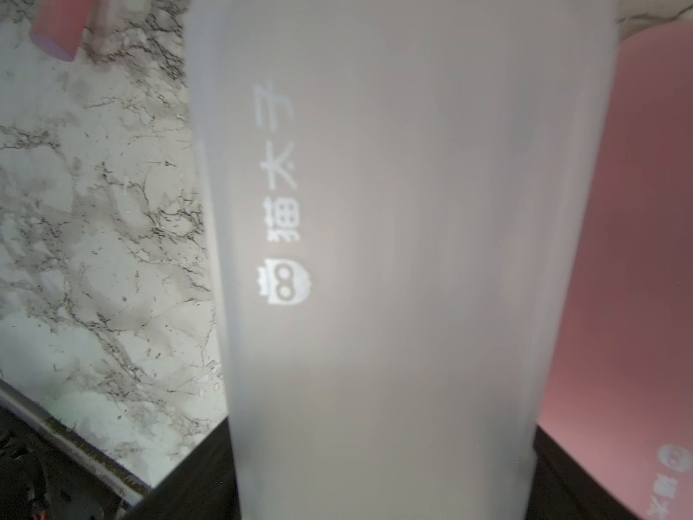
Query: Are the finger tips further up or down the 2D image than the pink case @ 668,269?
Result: down
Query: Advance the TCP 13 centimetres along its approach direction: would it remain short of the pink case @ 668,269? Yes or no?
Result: no
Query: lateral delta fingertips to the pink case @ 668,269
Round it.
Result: right: 14 centimetres
